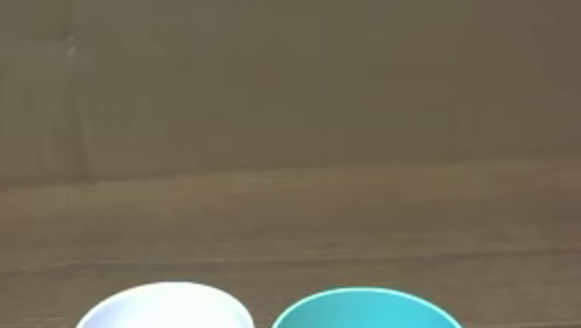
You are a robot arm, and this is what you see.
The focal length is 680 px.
Which is closer to where the photo was taken from, the surface at (201, 130) or the surface at (465, 280)?
(a) the surface at (465, 280)
(b) the surface at (201, 130)
a
Which is closer to where the photo was taken from, the surface at (155, 136) or the surface at (51, 289)?
(a) the surface at (51, 289)
(b) the surface at (155, 136)
a
Could you estimate how far the surface at (63, 97) is from the camera?
(a) 34cm
(b) 58cm
(c) 100cm
(d) 20cm
b
Please give distance of the surface at (421, 72) from the surface at (63, 97).
(a) 45cm
(b) 31cm
b
is the surface at (435, 201) further away than 80cm from cam
(a) Yes
(b) No
b
What's the length of the vector from the surface at (201, 130) to the surface at (435, 201)?
(a) 37cm
(b) 21cm
(c) 12cm
(d) 65cm
b
